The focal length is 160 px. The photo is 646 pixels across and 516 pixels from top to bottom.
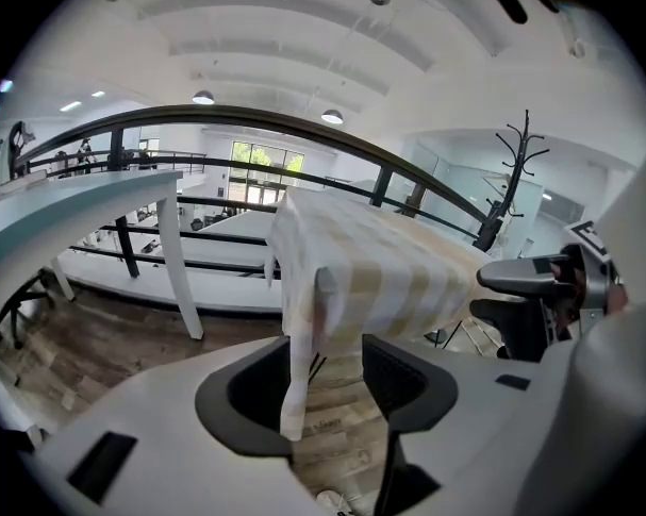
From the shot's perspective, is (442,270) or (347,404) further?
(347,404)

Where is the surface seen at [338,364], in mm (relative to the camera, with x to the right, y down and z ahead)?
(70, 492, 657)

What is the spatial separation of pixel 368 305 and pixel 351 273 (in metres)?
0.04

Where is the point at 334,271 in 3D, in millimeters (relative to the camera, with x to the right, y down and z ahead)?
(9, 10, 120)

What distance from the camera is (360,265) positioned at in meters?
0.13

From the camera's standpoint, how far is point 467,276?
192mm

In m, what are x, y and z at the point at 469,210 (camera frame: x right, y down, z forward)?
(1.133, -0.380, 0.950)

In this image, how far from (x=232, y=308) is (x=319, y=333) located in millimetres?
888

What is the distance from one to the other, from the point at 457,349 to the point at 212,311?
79.35 inches

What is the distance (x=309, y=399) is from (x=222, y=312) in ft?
2.17

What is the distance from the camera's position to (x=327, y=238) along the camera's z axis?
0.16 m

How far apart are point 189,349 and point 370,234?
37.41 inches

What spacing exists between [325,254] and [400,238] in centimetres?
18.4

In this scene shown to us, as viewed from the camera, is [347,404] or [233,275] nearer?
[347,404]

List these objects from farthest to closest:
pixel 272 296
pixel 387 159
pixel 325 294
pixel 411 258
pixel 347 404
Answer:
pixel 272 296 > pixel 387 159 > pixel 347 404 > pixel 411 258 > pixel 325 294

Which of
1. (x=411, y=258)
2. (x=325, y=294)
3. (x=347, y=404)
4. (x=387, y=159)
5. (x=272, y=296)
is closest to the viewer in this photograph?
(x=325, y=294)

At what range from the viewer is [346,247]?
0.501 ft

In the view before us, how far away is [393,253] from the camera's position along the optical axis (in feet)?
0.57

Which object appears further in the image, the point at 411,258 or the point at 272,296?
the point at 272,296

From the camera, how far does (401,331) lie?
18.3 centimetres

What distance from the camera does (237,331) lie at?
779mm

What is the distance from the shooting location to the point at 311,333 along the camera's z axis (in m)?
0.15

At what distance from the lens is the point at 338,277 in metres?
0.12
